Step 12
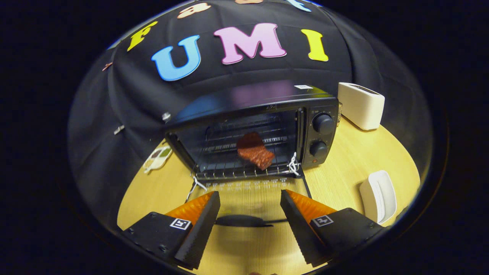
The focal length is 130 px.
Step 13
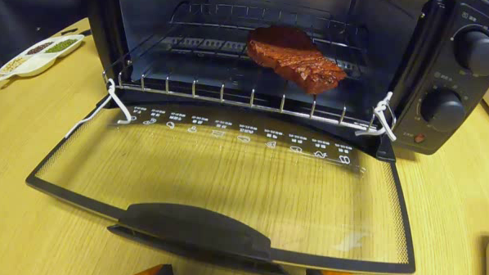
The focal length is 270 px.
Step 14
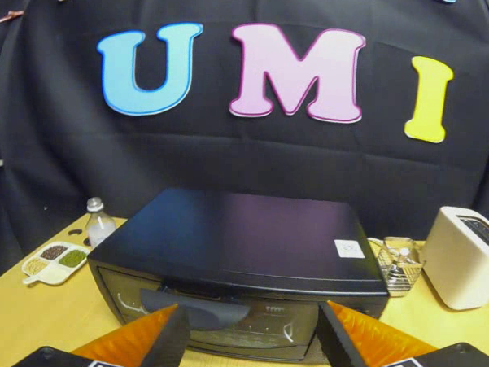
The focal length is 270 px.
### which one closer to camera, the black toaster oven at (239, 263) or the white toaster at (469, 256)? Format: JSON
{"value": "black toaster oven"}

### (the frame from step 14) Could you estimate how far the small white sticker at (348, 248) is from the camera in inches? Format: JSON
{"value_in": 10.9}

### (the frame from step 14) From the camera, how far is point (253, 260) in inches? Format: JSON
{"value_in": 10.1}

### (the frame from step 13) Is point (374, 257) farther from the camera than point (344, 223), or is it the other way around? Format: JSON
{"value": "point (344, 223)"}

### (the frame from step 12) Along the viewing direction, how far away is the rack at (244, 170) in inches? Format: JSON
{"value_in": 10.0}

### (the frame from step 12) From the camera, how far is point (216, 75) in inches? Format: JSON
{"value_in": 22.5}

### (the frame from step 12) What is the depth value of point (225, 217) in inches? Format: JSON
{"value_in": 8.5}

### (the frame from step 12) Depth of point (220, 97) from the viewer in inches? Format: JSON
{"value_in": 10.0}

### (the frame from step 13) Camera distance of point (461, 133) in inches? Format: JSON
{"value_in": 11.7}

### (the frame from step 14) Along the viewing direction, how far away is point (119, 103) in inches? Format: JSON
{"value_in": 28.9}

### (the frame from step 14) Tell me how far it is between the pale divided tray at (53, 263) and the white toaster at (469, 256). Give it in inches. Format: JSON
{"value_in": 32.5}

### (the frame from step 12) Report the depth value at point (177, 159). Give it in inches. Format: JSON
{"value_in": 15.8}

